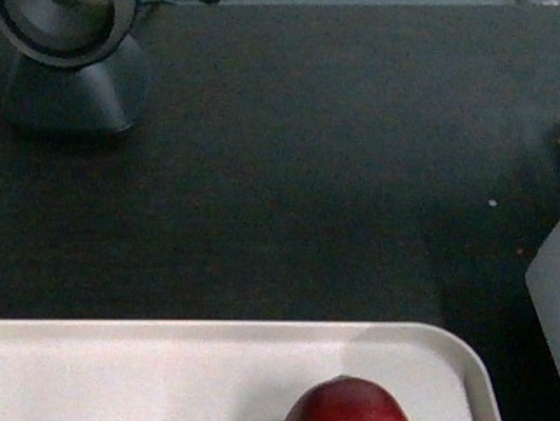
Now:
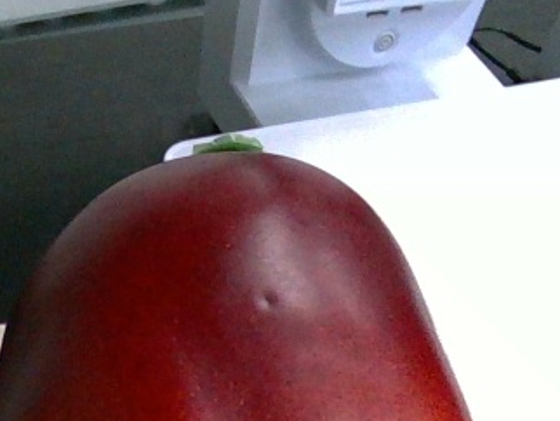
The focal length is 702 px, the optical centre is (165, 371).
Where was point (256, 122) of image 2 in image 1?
out of view
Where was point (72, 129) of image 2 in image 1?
[418, 113]
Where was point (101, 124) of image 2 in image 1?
[452, 113]
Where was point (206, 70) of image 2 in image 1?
out of view
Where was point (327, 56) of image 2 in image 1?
out of view
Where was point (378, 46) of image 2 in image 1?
out of view
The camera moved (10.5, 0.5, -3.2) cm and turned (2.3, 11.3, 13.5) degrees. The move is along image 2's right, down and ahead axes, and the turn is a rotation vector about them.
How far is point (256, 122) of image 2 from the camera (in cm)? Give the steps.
In image 1: out of view, so can't triangulate
Depth ≈ 45.9 cm
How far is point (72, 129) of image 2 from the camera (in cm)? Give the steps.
In image 1: (418, 113)
Lens distortion: small
Without the rotation = (418, 113) rotated by (-2.3, -11.3, -13.5) degrees = (210, 121)
Parallax in x = 210 − 72 = 138 px
Pixels from centre = 210 − 165 = 45 px
Depth = (focal length × move right − pixels from centre × move ahead) / parallax = (702 × 10.5 − 45 × (-3.2)) / 138 = (7371 − (-144)) / 138 = 7515 / 138 = 54.5 cm
